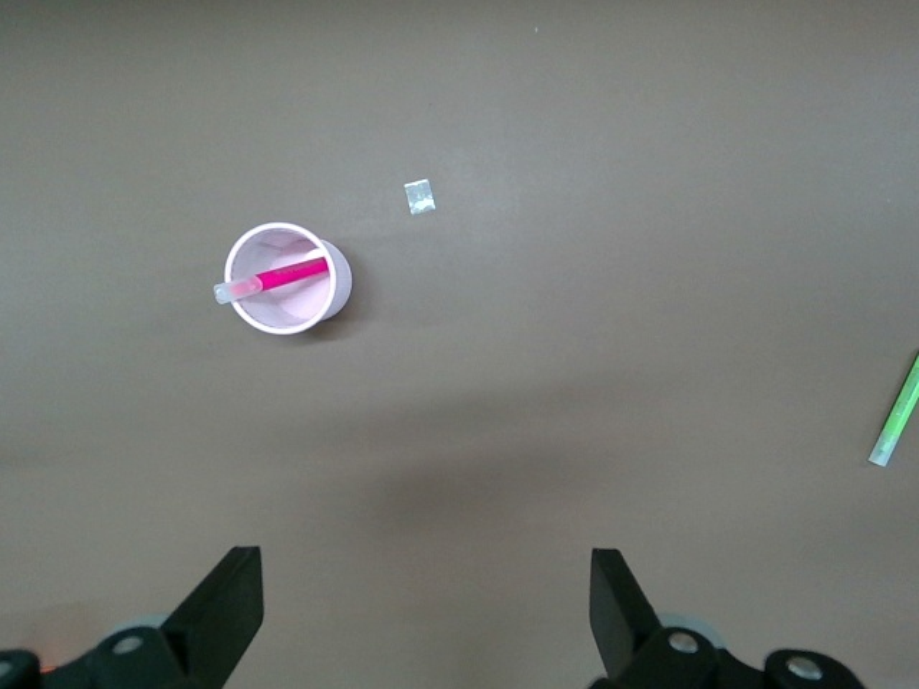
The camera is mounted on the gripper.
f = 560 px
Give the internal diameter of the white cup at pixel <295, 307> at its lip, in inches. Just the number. 3.3
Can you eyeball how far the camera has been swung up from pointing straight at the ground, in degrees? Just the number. 7
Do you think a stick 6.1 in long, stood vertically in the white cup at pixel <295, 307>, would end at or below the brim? No
